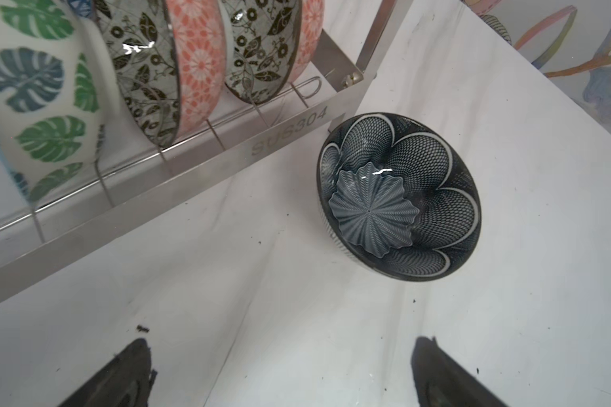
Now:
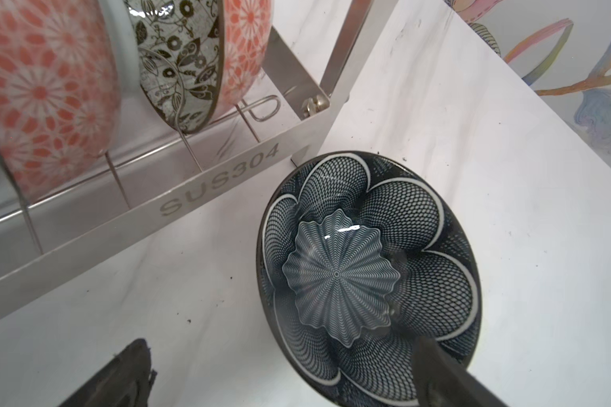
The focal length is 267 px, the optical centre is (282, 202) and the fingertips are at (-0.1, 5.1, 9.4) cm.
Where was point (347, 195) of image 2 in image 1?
[376, 150]
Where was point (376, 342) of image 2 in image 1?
[401, 255]
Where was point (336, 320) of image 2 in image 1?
[370, 242]
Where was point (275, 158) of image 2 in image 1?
[322, 119]
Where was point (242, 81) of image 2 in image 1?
[304, 61]
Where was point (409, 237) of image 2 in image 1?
[426, 180]
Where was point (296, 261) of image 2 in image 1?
[337, 199]
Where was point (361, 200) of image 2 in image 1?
[387, 154]
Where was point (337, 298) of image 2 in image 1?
[369, 228]
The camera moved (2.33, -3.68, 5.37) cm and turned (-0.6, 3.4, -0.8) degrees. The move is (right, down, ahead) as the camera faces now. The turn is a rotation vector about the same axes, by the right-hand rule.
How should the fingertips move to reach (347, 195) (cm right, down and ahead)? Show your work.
Match in image 1: (376, 150)
Lens distortion: small, but non-square pixels can throw off triangulation
Depth by eye ≈ 16.7 cm
Right of the camera = (x − centre x) × depth / focal length = (347 − 282) × 16.7 / 267 = 4.1 cm
Down from the camera = (y − centre y) × depth / focal length = (195 − 202) × 16.7 / 267 = -0.4 cm
From the fingertips = (right, down, depth) − fingertips = (4.1, -0.4, 16.7) − (-0.1, 5.1, 9.4) = (4.2, -5.5, 7.3) cm
Between the fingers? no
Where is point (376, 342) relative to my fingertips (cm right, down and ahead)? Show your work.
Match in image 1: (401, 255)
Lens distortion: small
Corrected for the turn = (401, 255) rotated by (0.6, -3.4, 0.8) degrees = (382, 252)
Disparity in y = 252 − 342 = -90 px
Pixels from centre = 252 − 202 = 50 px
Depth = (focal length × move down − pixels from centre × move ahead) / disparity = (267 × (-3.68) − 50 × 5.37) / (-90) = (-982.56 − 268.5) / (-90) = -1251.06 / (-90) = 13.9 cm
Right of the camera ≈ 4.9 cm
Down from the camera ≈ 6.8 cm
From the fingertips = (right, down, depth) − fingertips = (4.9, 6.8, 13.9) − (-0.1, 5.1, 9.4) = (5.0, 1.7, 4.5) cm
Between the fingers? no
